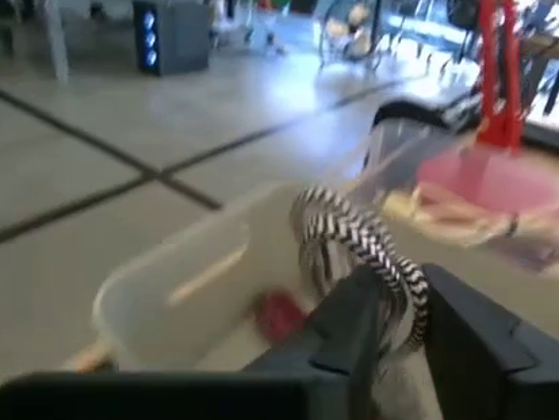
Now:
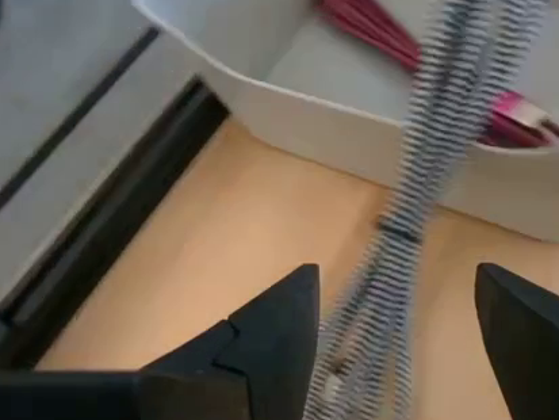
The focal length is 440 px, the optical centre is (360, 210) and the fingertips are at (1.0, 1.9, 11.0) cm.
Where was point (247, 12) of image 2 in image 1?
[189, 315]
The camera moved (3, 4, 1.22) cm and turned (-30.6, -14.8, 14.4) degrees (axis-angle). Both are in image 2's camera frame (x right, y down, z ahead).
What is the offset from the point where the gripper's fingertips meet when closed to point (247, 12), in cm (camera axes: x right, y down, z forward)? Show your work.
In image 1: (189, 315)
Lens distortion: small
With the camera's turn undone = (189, 315) rotated by (30.6, 14.8, -14.4) degrees = (312, 100)
Shift in y = 100 - 12 = 88 px
Pixels from centre = 100 - 210 = -110 px
Depth = (focal length * move down - pixels from centre * move ahead) / shift = (440 * 4 - (-110) * 1.22) / 88 = (1760 - (-134.2)) / 88 = 1894.2 / 88 = 21.5 cm
Right of the camera = (x - centre x) * depth / focal length = (247 - 360) * 21.5 / 440 = -5.5 cm
Down from the camera = (y - centre y) * depth / focal length = (12 - 210) * 21.5 / 440 = -9.7 cm
Offset = (right, down, depth) - fingertips = (-5.5, -9.7, 21.5) - (1.0, 1.9, 11.0) = (-6.5, -11.6, 10.5) cm
Between the fingers? no
